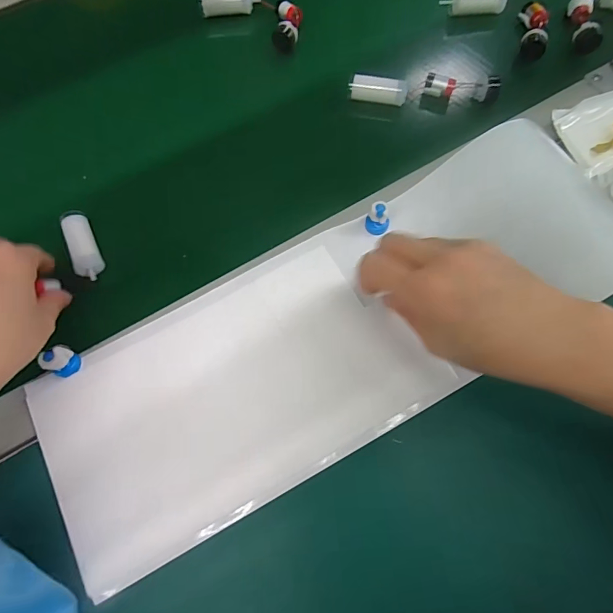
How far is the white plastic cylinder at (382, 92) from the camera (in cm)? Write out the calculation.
Opposite edges: (349, 86), (407, 94)
True size ~ 5.3 cm
Apparent size = sqrt((407 - 349)**2 + (94 - 86)**2) = 59 px
Focal length ~ 410 px
Depth = focal length * true size / apparent size = 410 * 5.3 / 59 = 36.8 cm
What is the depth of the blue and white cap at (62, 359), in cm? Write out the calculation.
Opposite edges: (37, 361), (81, 361)
True size ~ 3.1 cm
Apparent size = 81 - 37 = 44 px
Depth = focal length * true size / apparent size = 410 * 3.1 / 44 = 28.9 cm
